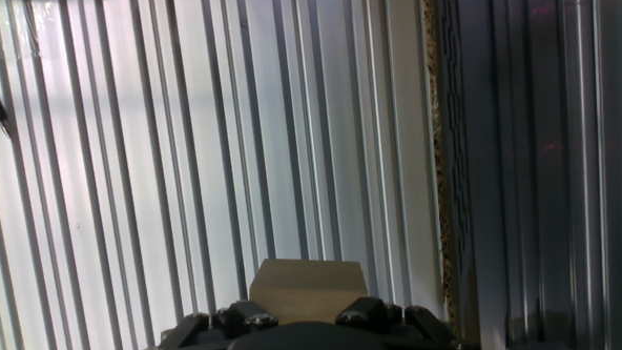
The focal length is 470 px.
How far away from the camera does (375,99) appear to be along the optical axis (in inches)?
21.64

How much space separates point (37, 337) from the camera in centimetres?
58.3

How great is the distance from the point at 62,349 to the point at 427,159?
0.498 meters

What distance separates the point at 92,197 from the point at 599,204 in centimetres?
60.0

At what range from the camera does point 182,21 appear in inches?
21.21

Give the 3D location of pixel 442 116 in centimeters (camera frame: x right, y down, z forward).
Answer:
(8.6, -3.9, 31.0)

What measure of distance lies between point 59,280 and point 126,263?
0.272 ft

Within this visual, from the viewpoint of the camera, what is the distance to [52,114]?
0.550 m

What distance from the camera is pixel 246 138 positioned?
555 mm

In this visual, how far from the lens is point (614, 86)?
54.9cm

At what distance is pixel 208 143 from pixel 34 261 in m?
0.252

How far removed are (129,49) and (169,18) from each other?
0.058 meters

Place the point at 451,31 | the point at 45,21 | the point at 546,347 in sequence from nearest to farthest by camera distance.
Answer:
the point at 451,31, the point at 45,21, the point at 546,347

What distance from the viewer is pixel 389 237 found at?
0.569m

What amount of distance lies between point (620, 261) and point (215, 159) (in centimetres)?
50.3

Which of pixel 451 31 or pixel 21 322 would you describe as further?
pixel 21 322

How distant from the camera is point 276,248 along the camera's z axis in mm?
571

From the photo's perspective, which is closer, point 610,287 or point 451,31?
point 451,31

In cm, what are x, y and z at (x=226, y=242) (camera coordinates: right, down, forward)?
(-10.1, 8.1, 57.0)

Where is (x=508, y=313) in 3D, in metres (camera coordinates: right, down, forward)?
(0.242, 0.170, 0.583)

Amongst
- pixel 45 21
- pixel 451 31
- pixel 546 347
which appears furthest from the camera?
pixel 546 347

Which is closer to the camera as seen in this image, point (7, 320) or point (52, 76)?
point (52, 76)

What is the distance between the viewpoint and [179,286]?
22.71 inches
